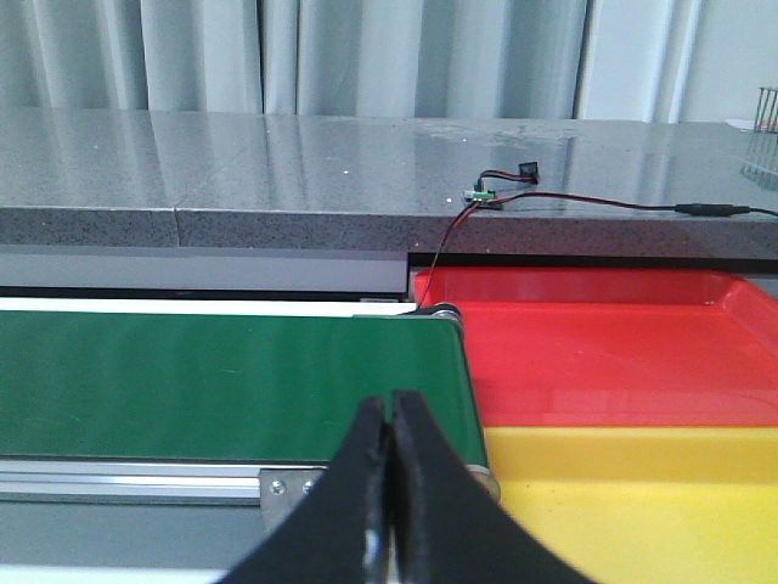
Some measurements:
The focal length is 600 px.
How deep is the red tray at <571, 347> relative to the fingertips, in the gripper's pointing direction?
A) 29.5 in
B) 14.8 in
B)
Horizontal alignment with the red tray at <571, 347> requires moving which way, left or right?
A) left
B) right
B)
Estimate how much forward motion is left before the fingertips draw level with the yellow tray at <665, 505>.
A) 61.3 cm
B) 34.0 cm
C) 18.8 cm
C)
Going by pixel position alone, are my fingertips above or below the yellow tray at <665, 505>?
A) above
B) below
A)
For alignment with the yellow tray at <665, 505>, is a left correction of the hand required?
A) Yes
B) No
B)
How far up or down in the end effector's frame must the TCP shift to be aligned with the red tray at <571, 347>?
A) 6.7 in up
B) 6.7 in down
B)
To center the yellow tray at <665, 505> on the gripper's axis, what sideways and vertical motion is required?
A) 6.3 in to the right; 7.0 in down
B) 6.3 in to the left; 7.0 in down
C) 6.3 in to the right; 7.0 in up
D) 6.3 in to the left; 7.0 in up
A)
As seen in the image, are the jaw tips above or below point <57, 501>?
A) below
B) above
B)
